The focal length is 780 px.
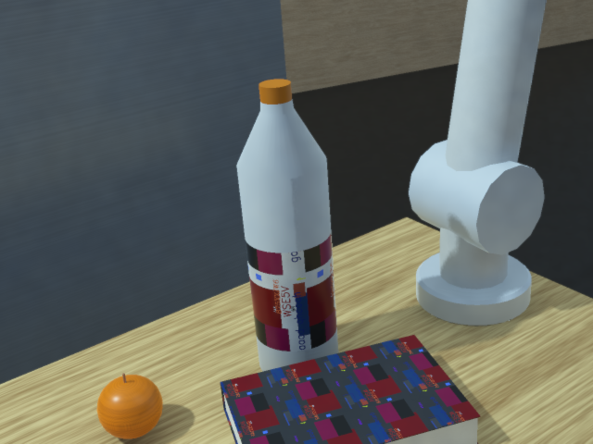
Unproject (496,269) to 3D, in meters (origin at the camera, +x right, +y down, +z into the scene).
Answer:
(0.230, 0.055, 0.897)

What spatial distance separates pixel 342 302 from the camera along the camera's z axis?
0.964 meters

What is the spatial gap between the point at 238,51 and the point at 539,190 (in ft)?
1.950

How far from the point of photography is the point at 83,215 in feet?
3.931

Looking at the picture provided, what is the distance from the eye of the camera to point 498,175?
0.823 m

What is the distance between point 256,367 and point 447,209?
0.895 feet

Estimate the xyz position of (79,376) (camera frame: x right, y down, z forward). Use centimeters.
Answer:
(-23.8, 17.0, 86.6)

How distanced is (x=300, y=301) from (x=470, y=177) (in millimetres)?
231

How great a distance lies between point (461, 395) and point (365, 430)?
0.335ft

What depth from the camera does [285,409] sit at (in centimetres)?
73.4

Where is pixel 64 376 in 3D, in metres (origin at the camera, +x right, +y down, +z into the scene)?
(-0.255, 0.170, 0.870)

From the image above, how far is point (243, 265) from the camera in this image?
1.412 meters

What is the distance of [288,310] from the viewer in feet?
2.584

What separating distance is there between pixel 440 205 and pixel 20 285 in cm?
65.5

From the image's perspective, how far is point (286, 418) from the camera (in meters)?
0.722

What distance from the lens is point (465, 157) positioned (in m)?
0.848

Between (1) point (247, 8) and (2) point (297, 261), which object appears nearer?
(2) point (297, 261)

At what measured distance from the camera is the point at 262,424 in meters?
0.718

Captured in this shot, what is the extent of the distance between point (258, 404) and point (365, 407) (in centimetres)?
10.2
